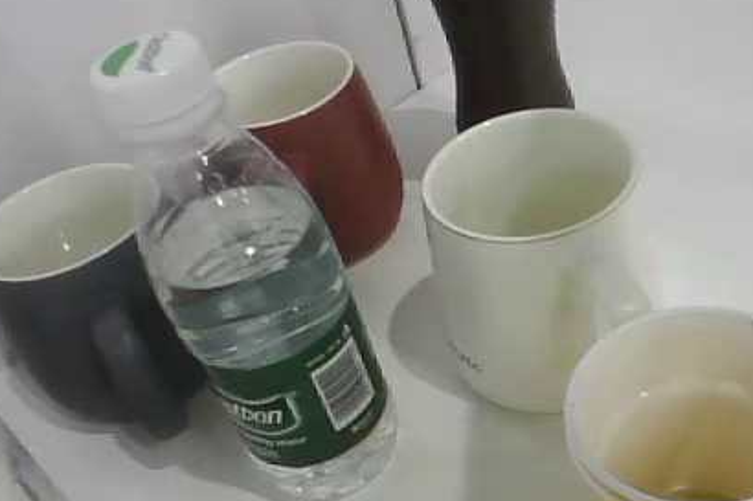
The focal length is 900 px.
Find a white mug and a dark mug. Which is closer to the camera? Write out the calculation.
White mug: pixel (528, 254), depth ~ 30.3 cm
Dark mug: pixel (70, 296), depth ~ 34.0 cm
Comparison: 30.3 < 34.0
Closer to the camera: white mug
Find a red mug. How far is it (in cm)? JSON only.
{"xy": [316, 133], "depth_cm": 40.2}
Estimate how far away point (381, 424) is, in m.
0.341
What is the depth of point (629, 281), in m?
0.305
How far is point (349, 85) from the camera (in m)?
0.413
